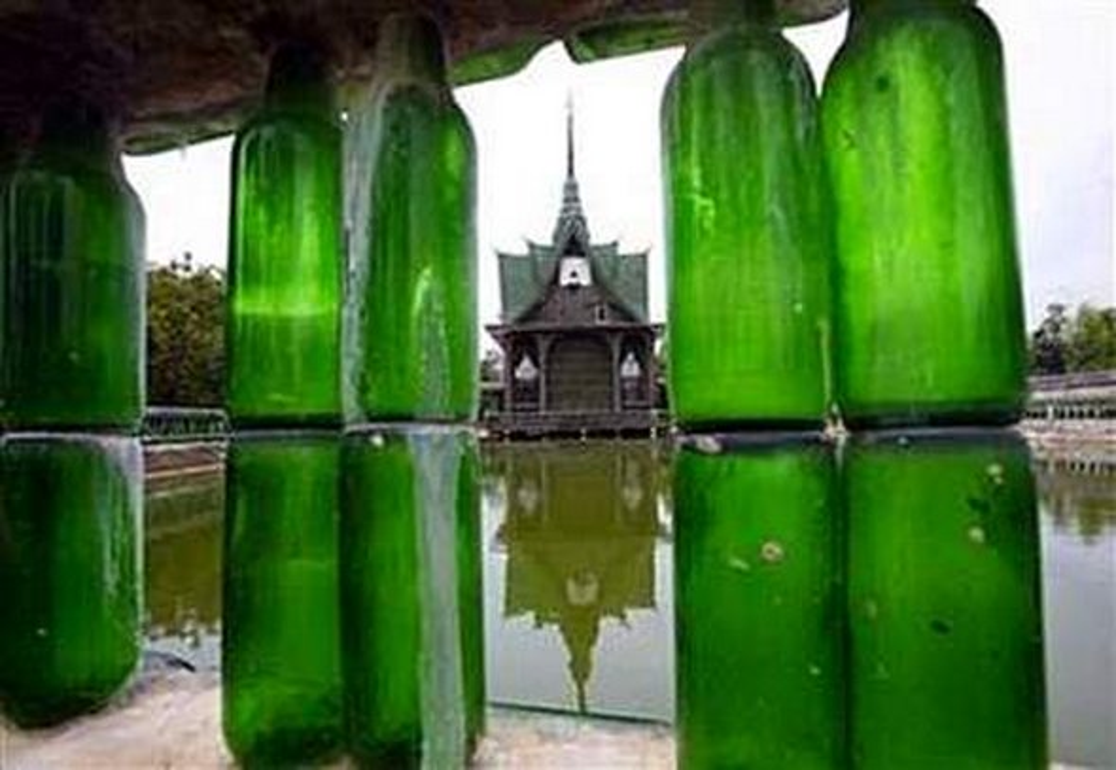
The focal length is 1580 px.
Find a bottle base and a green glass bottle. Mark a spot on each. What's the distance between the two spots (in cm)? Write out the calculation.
Bottle base: at (931, 417), depth: about 74.6 cm
Green glass bottle: at (413, 239), depth: about 76.4 cm
Offset in the image plane: about 26.1 cm
Depth offset = 76.4 - 74.6 = 1.8 cm
Straight-line distance = sqrt(offset in the image plane^2 + depth offset^2) = sqrt(26.1^2 + 1.8^2) = 26.2 cm
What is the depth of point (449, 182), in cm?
76.6
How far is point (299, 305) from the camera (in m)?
0.772
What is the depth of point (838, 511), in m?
0.751
